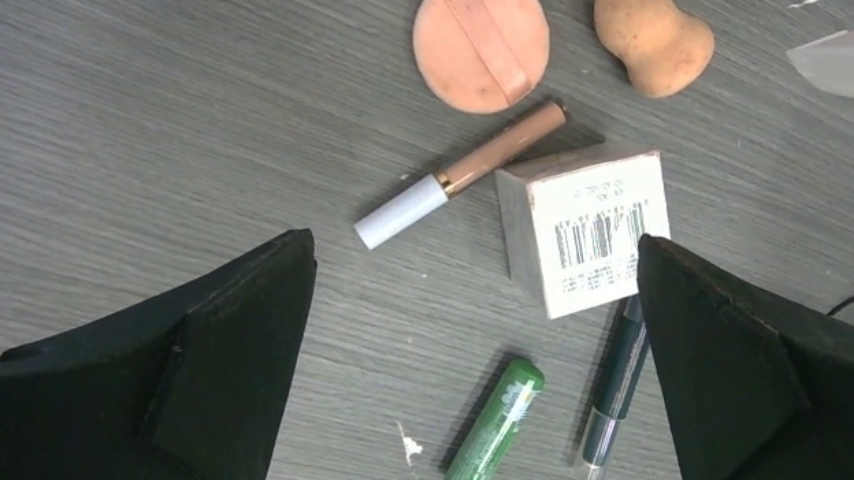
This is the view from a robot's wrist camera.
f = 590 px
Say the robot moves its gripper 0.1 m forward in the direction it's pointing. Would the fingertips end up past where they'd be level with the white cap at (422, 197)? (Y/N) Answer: Y
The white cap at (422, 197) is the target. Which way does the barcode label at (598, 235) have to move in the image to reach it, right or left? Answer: left
